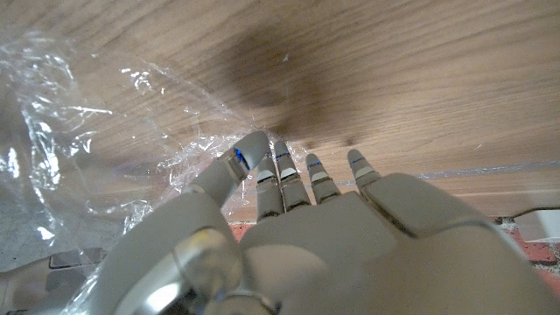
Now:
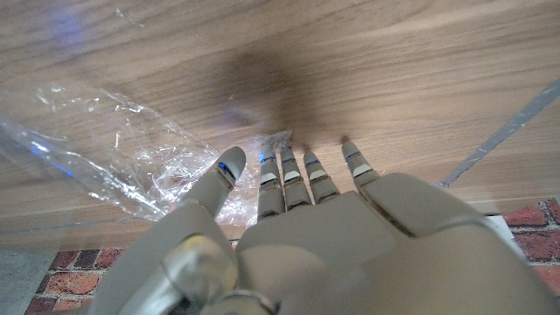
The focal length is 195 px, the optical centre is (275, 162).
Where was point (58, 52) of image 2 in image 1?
[111, 25]
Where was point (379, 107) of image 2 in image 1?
[500, 46]
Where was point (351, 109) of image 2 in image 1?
[451, 56]
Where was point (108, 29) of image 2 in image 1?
out of view
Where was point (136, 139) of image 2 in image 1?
[189, 118]
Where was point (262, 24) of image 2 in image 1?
out of view
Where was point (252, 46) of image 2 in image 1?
out of view
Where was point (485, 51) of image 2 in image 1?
out of view
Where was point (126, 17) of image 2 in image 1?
out of view
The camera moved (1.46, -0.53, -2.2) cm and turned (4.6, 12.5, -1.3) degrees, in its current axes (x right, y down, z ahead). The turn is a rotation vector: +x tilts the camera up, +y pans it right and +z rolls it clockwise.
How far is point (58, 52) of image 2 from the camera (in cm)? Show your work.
In image 1: (111, 25)
Lens distortion: small, but non-square pixels can throw off triangulation
Estimated depth ~ 11.7 cm
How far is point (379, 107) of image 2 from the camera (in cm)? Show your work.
In image 1: (500, 46)
Lens distortion: small, but non-square pixels can throw off triangulation
Estimated depth ~ 15.9 cm
